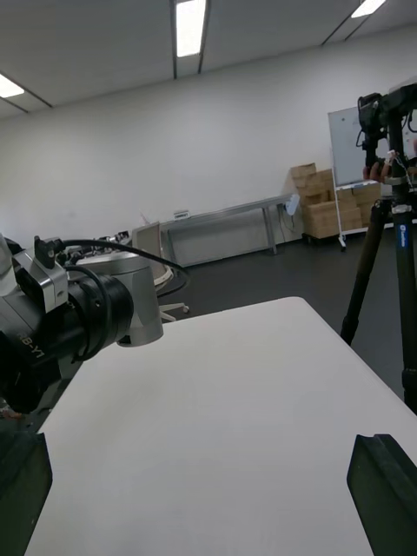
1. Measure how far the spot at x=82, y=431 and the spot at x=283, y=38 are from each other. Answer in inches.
210.2 in.
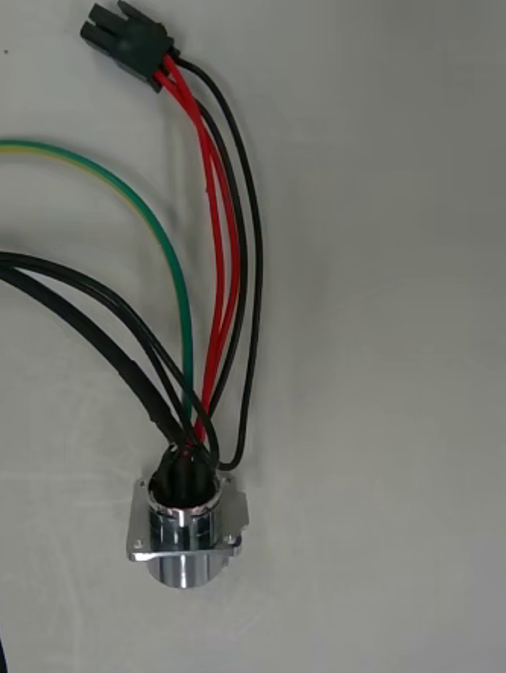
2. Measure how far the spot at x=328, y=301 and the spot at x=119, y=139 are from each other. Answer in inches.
3.1 in.
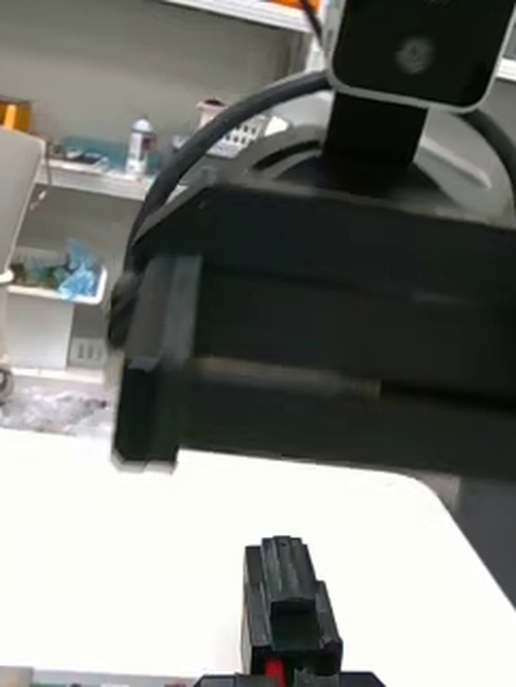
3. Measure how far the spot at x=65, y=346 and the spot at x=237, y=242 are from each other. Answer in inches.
95.3 in.
